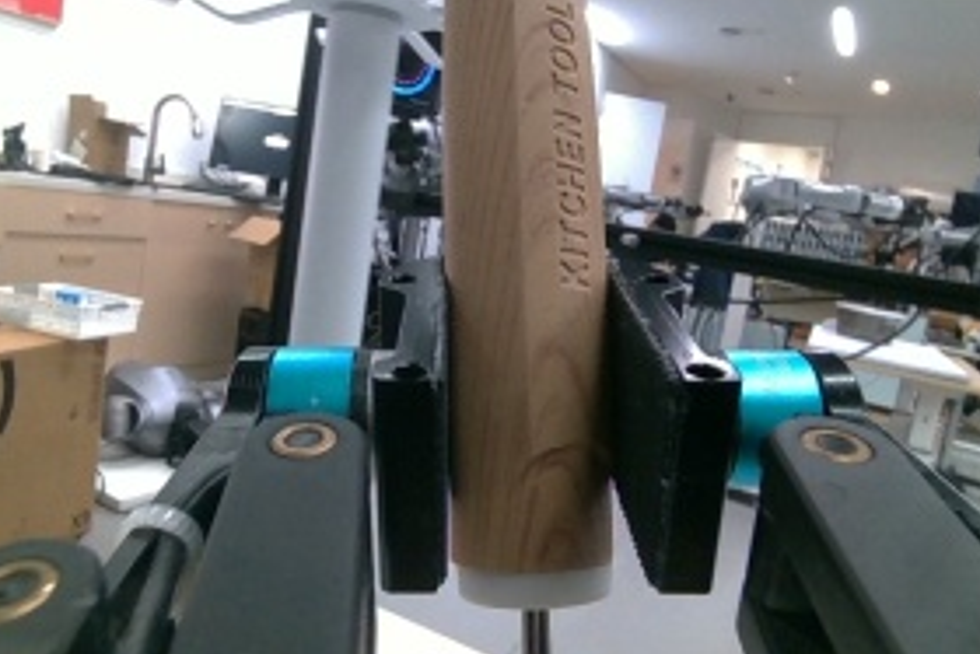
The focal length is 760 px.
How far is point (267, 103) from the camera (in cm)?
380.5
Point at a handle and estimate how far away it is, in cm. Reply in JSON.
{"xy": [526, 246], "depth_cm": 8.4}
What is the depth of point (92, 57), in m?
3.135
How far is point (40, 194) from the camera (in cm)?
249.0
